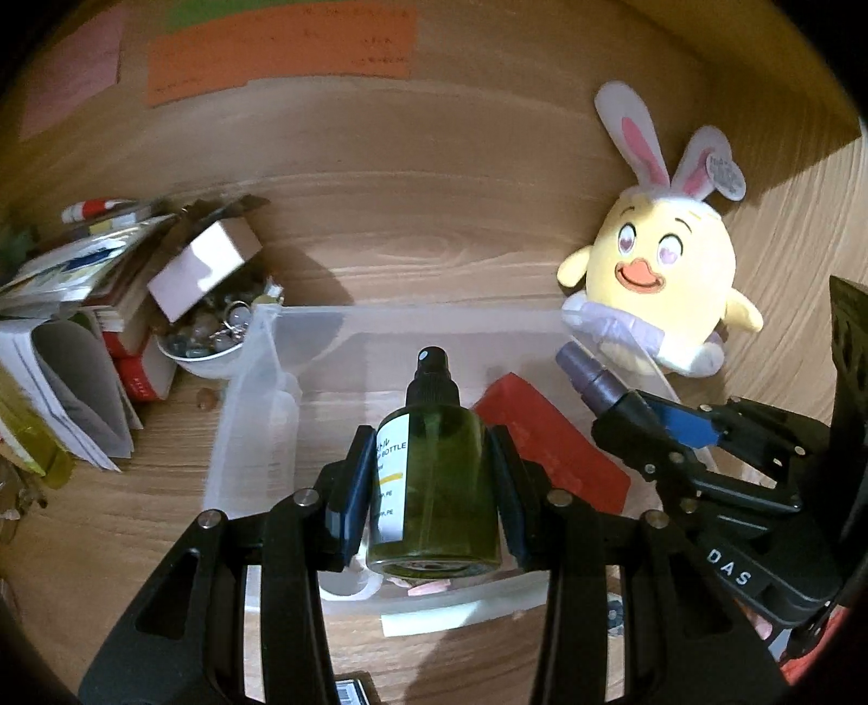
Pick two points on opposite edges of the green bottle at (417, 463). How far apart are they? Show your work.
True size ≈ 3.5 cm
Opposite edges: (377, 465), (490, 460)
Size in pixels = √((490 - 377)² + (465 - 460)²) = 113 px
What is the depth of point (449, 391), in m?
0.12
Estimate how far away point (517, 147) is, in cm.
24.3
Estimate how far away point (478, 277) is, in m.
0.33
